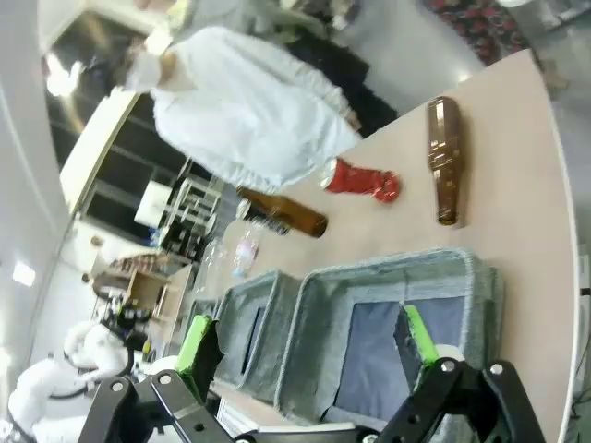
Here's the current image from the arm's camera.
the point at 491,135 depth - 39.1 centimetres
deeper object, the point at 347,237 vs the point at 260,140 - The point at 260,140
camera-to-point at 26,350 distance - 324.8 centimetres
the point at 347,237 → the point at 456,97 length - 31.2 centimetres
